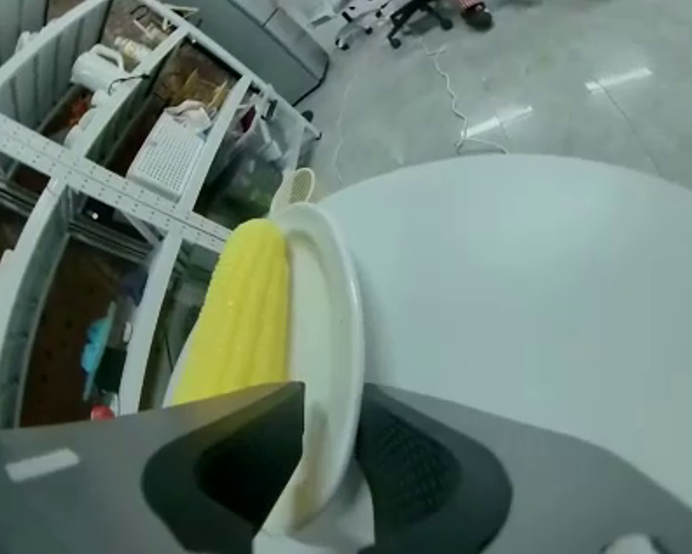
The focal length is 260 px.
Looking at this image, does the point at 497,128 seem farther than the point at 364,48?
No

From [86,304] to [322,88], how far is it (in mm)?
2139

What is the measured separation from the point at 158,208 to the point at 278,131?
2.485 ft

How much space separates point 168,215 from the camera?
76.3cm

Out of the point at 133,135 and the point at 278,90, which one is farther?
the point at 278,90

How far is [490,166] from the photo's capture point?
0.324 feet

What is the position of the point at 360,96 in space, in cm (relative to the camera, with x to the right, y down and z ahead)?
(10.1, -108.6, 139.0)

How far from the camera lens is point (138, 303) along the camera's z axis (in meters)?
0.76

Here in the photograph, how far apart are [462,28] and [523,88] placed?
691 mm

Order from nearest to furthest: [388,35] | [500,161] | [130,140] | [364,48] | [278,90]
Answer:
[500,161] → [130,140] → [388,35] → [364,48] → [278,90]

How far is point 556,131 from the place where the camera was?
2.072 ft

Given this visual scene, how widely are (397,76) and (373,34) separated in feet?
2.91

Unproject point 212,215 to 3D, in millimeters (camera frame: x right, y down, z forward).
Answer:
(-636, -286, 1143)

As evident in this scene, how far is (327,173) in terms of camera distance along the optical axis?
1330 millimetres

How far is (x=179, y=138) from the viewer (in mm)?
831

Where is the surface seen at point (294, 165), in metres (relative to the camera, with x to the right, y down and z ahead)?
(-0.266, -0.582, 1.280)

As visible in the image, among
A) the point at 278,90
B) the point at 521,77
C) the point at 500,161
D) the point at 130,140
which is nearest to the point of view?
the point at 500,161

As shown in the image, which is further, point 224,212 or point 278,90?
point 278,90

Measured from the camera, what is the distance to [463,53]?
0.96 metres

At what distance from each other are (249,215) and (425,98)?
1013mm

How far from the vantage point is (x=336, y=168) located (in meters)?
1.29

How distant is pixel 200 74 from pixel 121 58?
422 mm

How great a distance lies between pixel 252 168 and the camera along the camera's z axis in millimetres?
1083
